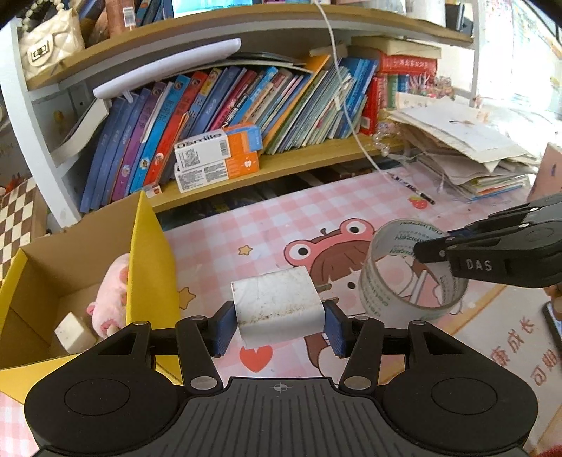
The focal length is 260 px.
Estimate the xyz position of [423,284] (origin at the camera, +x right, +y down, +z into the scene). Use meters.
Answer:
(0.175, 0.052, 0.287)

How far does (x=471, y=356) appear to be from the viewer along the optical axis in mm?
57

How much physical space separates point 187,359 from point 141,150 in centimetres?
43.8

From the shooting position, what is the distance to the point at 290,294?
0.146m

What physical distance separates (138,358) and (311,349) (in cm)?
20.9

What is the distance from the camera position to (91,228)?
0.917ft

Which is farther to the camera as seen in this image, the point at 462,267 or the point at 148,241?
the point at 148,241

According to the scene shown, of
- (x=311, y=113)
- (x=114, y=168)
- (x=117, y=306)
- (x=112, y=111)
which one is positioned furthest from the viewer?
(x=311, y=113)

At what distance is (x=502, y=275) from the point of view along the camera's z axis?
0.330 ft

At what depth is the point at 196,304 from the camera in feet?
0.984

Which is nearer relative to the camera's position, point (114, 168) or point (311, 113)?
point (114, 168)

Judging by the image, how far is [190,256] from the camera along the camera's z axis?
364 mm

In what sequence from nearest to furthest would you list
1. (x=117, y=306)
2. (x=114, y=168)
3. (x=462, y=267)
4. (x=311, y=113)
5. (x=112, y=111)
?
1. (x=462, y=267)
2. (x=117, y=306)
3. (x=112, y=111)
4. (x=114, y=168)
5. (x=311, y=113)

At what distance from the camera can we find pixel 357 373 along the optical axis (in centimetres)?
6.3

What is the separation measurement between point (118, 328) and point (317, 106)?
0.492 metres

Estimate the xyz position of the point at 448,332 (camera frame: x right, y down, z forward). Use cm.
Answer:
(18.3, 9.8, 23.5)

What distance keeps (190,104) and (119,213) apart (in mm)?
227

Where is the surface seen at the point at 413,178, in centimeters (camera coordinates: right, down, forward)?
(26.4, -12.8, 46.8)

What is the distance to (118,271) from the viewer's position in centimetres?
24.0

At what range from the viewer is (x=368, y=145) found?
1.650 ft

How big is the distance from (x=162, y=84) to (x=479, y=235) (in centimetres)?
46.4

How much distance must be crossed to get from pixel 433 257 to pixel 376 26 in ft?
1.717

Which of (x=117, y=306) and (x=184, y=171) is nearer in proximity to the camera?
(x=117, y=306)
